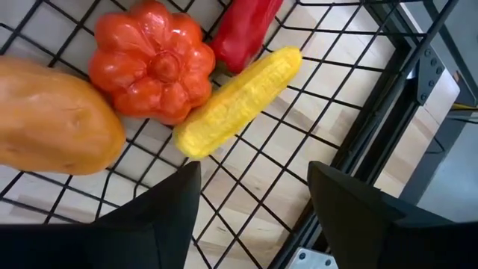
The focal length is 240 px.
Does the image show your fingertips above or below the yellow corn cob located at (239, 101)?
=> In the image, the fingertips are below the yellow corn cob located at (239, 101).
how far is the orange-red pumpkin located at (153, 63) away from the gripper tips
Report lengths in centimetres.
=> The orange-red pumpkin located at (153, 63) sits 9.3 centimetres from the gripper's fingertips.
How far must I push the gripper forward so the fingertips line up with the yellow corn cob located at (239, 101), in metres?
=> Ignoring sideways offset, the yellow corn cob located at (239, 101) is ahead of the fingertips along the approach axis by 0.083 metres.
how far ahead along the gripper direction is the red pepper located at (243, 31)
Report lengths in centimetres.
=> The approach depth from the fingertips to the red pepper located at (243, 31) is about 10.6 centimetres.
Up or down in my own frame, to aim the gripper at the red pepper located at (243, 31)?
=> In gripper coordinates, pointing straight at the red pepper located at (243, 31) requires the gripper to move up.
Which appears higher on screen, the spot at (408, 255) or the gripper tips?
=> The gripper tips are higher in the picture.
